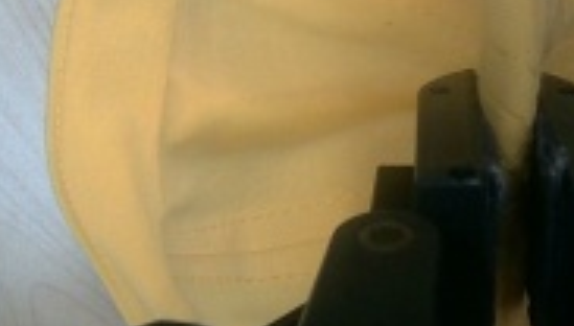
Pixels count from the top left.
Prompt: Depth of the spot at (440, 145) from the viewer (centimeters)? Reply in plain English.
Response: The range from the camera to the spot at (440, 145) is 8.4 cm.

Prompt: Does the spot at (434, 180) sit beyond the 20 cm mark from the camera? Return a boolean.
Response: false

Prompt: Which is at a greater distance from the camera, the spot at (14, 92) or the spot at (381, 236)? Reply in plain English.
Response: Between the spot at (14, 92) and the spot at (381, 236), the one lying at greater depth is the spot at (14, 92).

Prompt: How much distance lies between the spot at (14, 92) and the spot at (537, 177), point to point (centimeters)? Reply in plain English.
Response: The distance separating the spot at (14, 92) and the spot at (537, 177) is roughly 23.0 cm.

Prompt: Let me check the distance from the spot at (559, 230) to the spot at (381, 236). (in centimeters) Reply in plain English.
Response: The segment joining the spot at (559, 230) and the spot at (381, 236) has a length of 2.1 cm.

